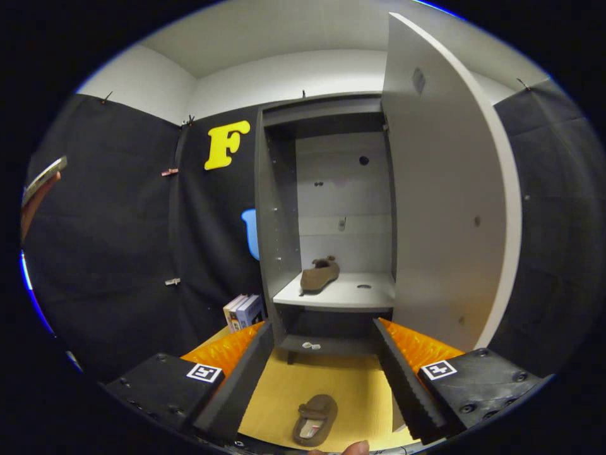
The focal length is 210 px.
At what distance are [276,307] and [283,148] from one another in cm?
57.0

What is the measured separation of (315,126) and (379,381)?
0.912 metres

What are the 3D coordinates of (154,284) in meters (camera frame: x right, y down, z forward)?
(-0.804, 0.331, 0.853)

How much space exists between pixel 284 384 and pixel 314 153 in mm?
915

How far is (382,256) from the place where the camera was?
713 mm

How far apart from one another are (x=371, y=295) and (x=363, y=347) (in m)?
0.181

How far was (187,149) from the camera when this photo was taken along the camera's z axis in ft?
3.311

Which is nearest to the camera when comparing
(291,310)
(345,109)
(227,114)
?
(345,109)

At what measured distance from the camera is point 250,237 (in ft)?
3.142

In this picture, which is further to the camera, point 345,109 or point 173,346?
point 173,346

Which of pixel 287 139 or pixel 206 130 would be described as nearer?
pixel 287 139

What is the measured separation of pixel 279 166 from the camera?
0.622 metres

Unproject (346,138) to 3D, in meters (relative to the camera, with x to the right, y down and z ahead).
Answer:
(0.157, -0.393, 0.717)

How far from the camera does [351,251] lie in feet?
2.442

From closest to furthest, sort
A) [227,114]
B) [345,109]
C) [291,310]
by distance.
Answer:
[345,109]
[291,310]
[227,114]

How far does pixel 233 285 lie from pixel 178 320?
0.462 m

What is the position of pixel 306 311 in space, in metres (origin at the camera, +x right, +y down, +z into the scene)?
(0.007, 0.365, 0.725)

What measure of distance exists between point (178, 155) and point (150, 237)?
561 mm

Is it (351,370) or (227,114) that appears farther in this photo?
(227,114)

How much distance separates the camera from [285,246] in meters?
0.631

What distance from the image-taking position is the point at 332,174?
74.3 cm

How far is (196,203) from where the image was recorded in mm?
965

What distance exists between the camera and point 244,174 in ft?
3.172
